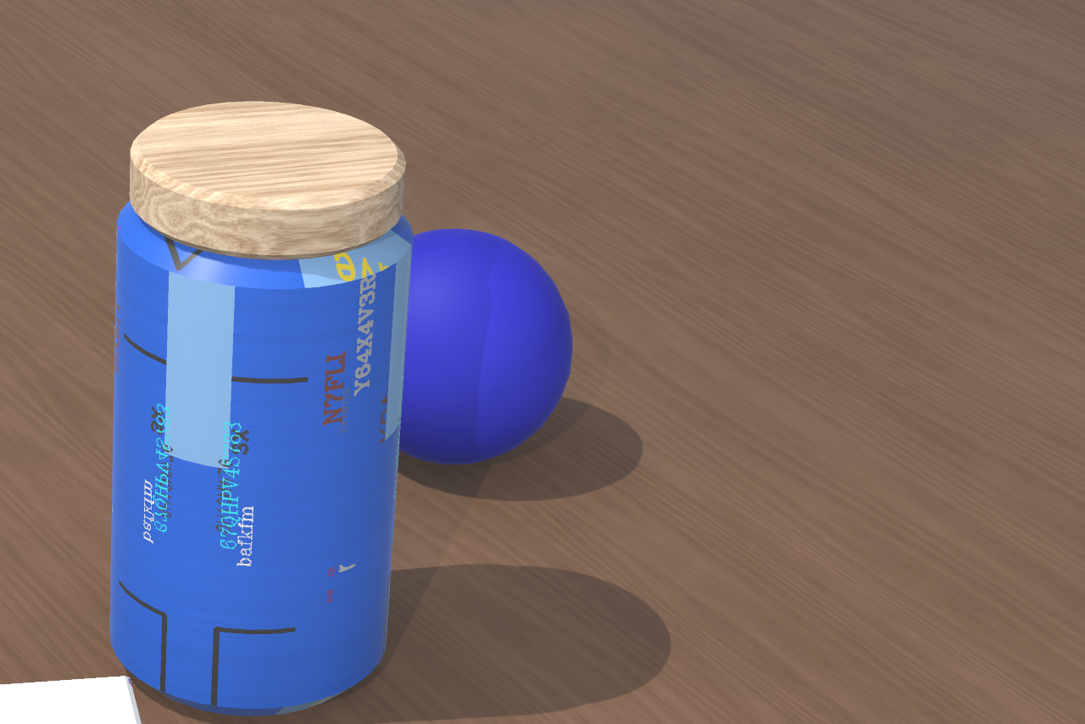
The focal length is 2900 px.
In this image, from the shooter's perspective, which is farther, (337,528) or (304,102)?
(304,102)

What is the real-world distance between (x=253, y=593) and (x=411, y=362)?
0.126m

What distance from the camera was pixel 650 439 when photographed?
33.59 inches

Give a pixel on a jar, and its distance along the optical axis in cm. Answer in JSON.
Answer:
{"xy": [257, 404], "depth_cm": 66.0}

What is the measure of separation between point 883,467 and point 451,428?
0.136 m

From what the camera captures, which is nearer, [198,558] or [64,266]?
[198,558]

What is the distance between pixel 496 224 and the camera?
38.93 inches

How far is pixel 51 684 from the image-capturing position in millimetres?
386

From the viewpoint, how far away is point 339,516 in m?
0.682

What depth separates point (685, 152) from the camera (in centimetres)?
106.3

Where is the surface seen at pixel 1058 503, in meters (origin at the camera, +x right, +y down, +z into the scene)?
(0.149, 0.041, 0.838)

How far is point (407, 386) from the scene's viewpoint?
2.601ft

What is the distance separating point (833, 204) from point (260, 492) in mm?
406

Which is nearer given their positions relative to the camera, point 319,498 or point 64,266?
point 319,498

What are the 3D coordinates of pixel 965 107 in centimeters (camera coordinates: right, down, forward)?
(16.5, -9.9, 113.0)

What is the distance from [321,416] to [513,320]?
0.449 feet

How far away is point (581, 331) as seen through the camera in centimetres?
91.7

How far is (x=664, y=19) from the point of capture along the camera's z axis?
1197mm
